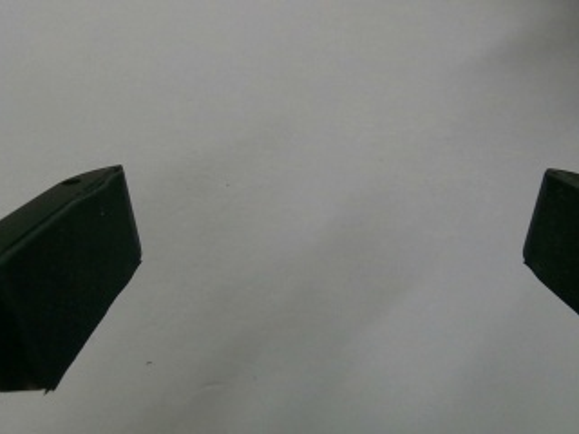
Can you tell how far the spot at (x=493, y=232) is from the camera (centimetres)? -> 18.6 centimetres
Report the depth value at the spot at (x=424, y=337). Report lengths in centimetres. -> 16.0 centimetres
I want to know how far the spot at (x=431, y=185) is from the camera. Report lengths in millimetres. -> 197 millimetres
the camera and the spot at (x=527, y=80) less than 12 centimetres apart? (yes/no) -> no
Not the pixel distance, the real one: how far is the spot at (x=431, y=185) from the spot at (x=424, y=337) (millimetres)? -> 78 millimetres
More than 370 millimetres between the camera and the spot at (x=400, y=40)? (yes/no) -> no
